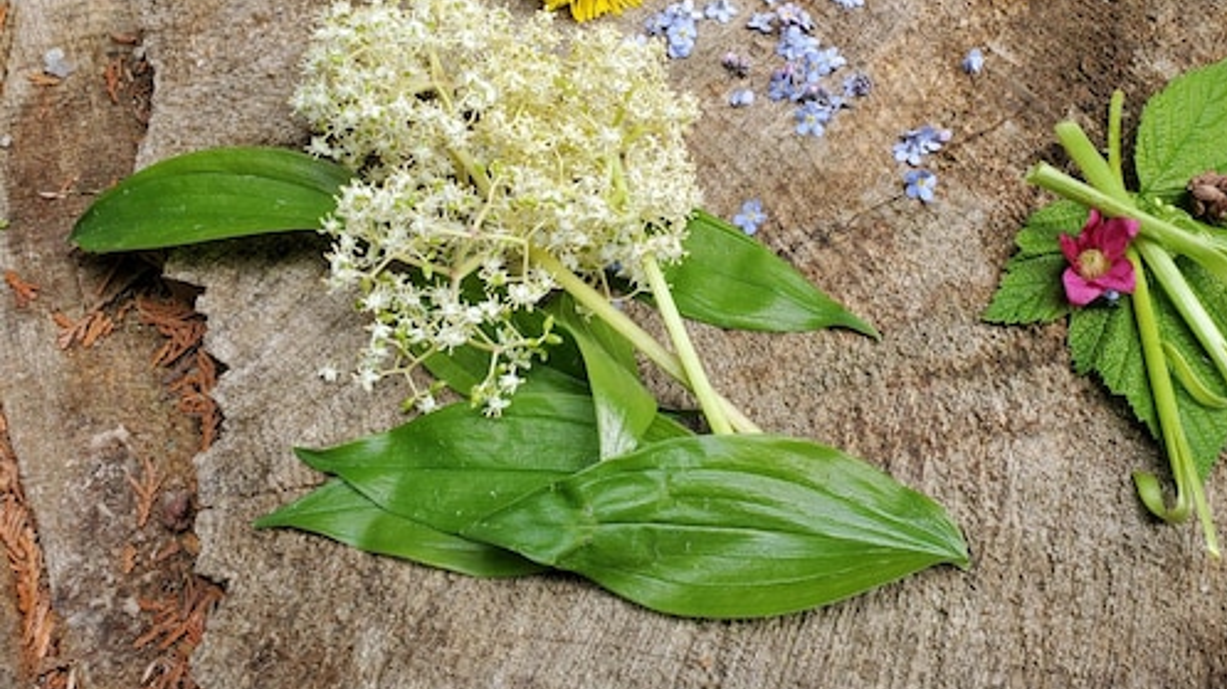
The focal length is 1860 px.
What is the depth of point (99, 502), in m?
0.432
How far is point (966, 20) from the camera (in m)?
0.503
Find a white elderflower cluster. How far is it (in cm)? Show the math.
Pixel: (487, 169)
Opposite edges: (299, 85), (680, 253)
Size in the image = sqrt((680 - 299)^2 + (253 - 85)^2) = 416 px
Actual size ≈ 9.7 cm
Depth = focal length * actual size / size in the image = 1860 * 9.7 / 416 = 43.4 cm
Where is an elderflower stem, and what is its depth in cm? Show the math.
Pixel: (645, 339)
Opposite edges: (534, 248), (756, 430)
Size in the image = sqrt((756 - 534)^2 + (430 - 248)^2) = 287 px
Actual size ≈ 6.7 cm
Depth = focal length * actual size / size in the image = 1860 * 6.7 / 287 = 43.4 cm
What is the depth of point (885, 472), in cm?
41.9
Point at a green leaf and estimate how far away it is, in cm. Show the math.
Pixel: (732, 524)
Opposite edges: (465, 529), (964, 539)
Size in the image = sqrt((964 - 465)^2 + (539 - 529)^2) = 499 px
Actual size ≈ 10.8 cm
Depth = focal length * actual size / size in the image = 1860 * 10.8 / 499 = 40.3 cm
